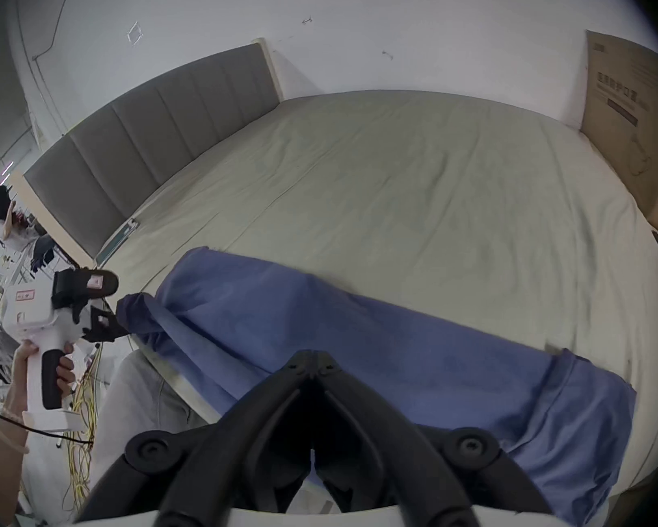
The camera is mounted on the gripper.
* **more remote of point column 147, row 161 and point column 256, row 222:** point column 147, row 161
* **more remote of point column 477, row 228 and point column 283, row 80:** point column 283, row 80
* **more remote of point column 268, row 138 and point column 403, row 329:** point column 268, row 138
